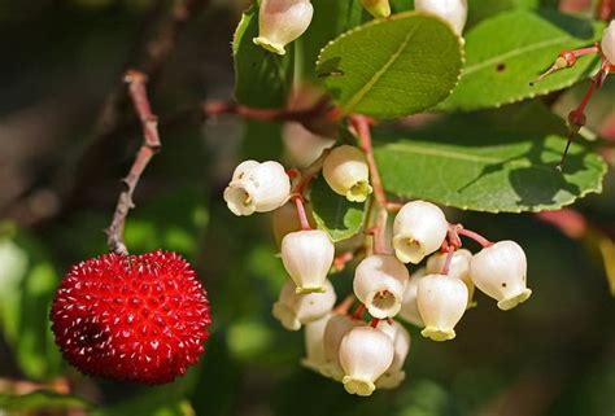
<question>How far off is the green leaf located at (x=489, y=165) from whoever took this picture? (in meters) Format: JSON</question>
<answer>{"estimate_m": 0.24}</answer>
<question>How far from the camera would you say the brown branch located at (x=139, y=161) is? (in meters) Format: JSON</question>
<answer>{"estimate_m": 0.23}</answer>
<question>If I'm looking through this camera, how far away is the cluster of white blossoms located at (x=373, y=272)? (in meters) Format: JSON</question>
<answer>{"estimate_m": 0.21}</answer>
<question>Need depth of the red fruit located at (x=131, y=316) from the camera. (in meters) Format: JSON</question>
<answer>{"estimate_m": 0.21}</answer>
<question>Say the depth of the spot at (x=104, y=311). (in meters) Format: JSON</question>
<answer>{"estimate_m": 0.21}</answer>
